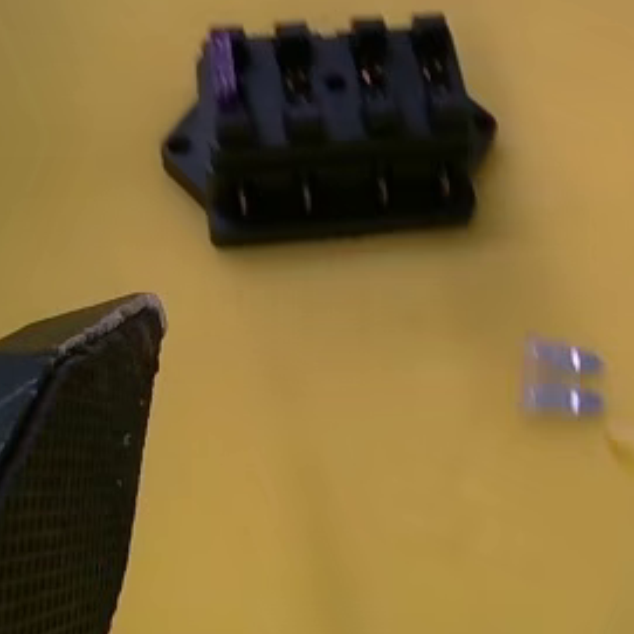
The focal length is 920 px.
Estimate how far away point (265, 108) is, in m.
0.208
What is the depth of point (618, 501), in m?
0.183
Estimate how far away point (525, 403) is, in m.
0.196
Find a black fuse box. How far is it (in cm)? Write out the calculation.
Position in the image: (349, 134)
Edges: (163, 142), (490, 116)
Size in pixels = sqrt((490 - 163)^2 + (142 - 116)^2) = 328 px
Real size ≈ 7.9 cm
Distance from the camera = focal length * real size / size in pixels = 920 * 7.9 / 328 = 22.2 cm
